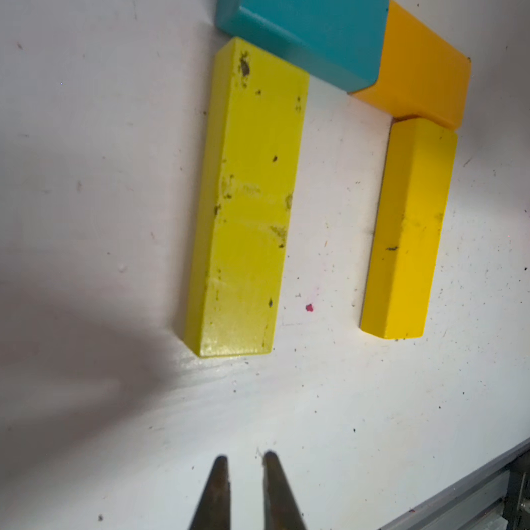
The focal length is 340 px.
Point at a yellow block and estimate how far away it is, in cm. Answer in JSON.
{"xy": [257, 104], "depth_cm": 10.1}
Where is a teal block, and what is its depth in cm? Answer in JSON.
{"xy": [317, 23], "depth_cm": 10.7}
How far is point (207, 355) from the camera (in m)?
0.11
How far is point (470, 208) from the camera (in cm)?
19.7
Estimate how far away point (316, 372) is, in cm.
15.1
